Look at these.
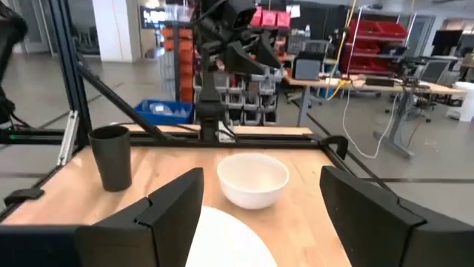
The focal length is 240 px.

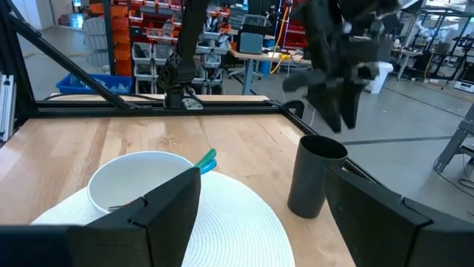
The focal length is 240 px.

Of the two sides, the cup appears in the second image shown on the right.
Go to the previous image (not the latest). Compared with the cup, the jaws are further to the right in the image.
